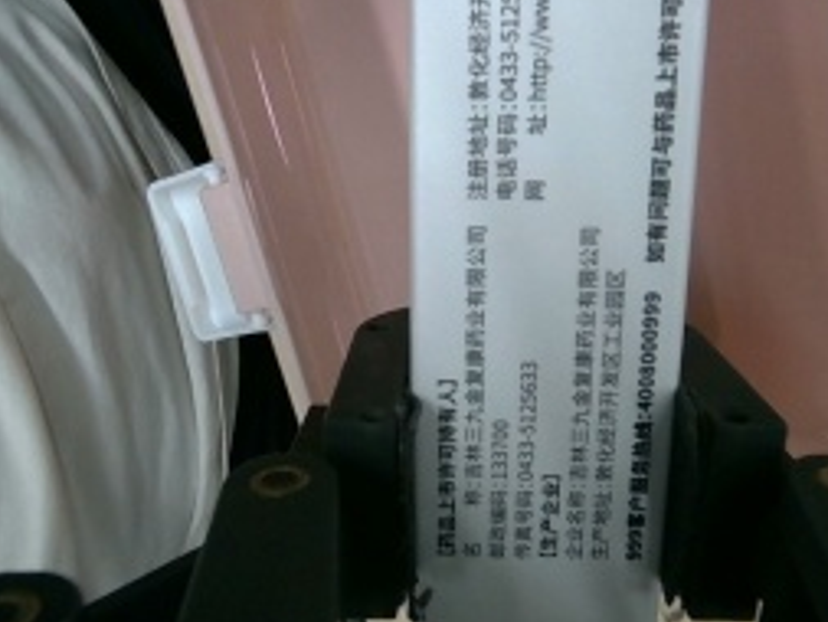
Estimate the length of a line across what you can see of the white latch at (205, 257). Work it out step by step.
Actual size ≈ 4.6 cm
Edge pixels: (178, 174), (231, 336)
Apparent size = sqrt((231 - 178)^2 + (336 - 174)^2) = 170 px
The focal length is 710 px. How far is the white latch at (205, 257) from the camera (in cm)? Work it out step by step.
Depth = focal length * actual size / apparent size = 710 * 4.6 / 170 = 19.2 cm
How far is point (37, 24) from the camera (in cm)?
30.8
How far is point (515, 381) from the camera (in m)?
0.081
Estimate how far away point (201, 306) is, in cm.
19.9
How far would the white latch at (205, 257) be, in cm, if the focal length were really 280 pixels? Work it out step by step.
Depth = focal length * actual size / apparent size = 280 * 4.6 / 170 = 7.6 cm
